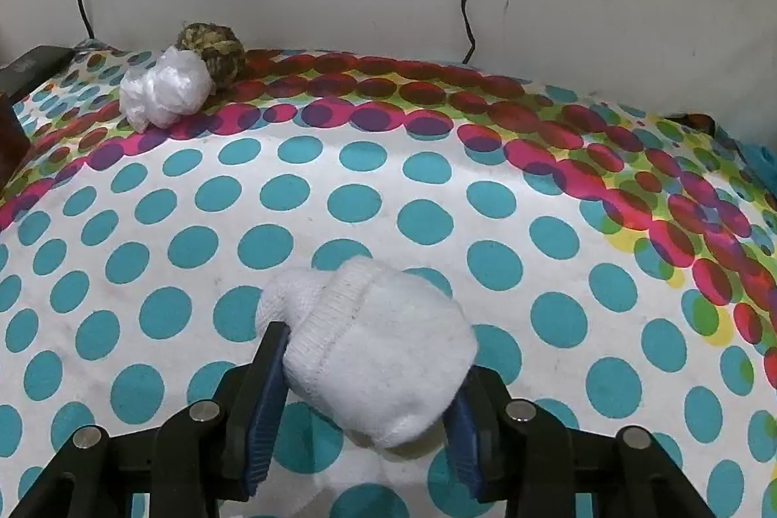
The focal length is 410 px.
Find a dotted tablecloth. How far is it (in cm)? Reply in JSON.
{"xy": [296, 192], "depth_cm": 19.1}
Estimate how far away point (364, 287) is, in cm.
10.4
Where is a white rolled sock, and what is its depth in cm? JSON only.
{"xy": [381, 353], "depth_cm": 9.4}
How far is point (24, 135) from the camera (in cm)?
23.6
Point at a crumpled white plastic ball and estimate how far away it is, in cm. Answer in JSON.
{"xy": [168, 90], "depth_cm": 20.8}
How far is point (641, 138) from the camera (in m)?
0.215
